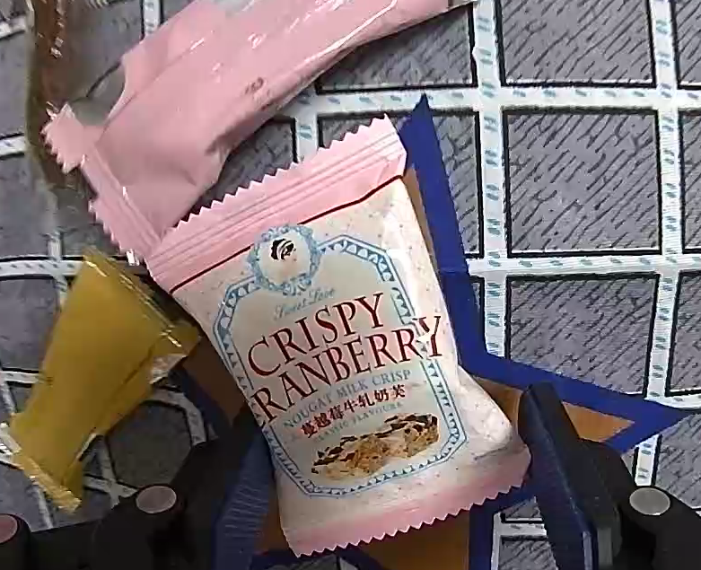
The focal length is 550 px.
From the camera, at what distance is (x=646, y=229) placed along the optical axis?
0.370 feet

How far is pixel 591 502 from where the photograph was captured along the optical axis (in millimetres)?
73

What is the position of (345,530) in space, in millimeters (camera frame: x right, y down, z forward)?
(-2, 55, 115)

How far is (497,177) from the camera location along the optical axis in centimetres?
11.7

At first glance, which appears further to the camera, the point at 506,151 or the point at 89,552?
the point at 506,151

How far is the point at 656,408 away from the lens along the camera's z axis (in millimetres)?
123

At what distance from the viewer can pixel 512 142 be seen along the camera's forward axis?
4.49 inches

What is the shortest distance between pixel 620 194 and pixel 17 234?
0.168 meters

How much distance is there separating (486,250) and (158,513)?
87 millimetres

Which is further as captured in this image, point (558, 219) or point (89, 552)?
point (558, 219)

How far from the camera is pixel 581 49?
4.16 inches

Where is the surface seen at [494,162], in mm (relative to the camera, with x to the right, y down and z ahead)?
(31, -27, 116)

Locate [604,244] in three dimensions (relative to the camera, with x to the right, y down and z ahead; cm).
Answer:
(5.7, -0.9, 11.6)

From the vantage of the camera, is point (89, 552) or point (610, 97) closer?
point (89, 552)

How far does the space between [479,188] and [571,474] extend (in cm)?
6.5

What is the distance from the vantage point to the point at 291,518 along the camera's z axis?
116 millimetres

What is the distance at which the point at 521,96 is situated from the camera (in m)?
0.111

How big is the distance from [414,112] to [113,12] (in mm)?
84

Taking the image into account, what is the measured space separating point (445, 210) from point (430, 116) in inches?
0.84

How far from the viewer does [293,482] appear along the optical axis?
4.52 inches
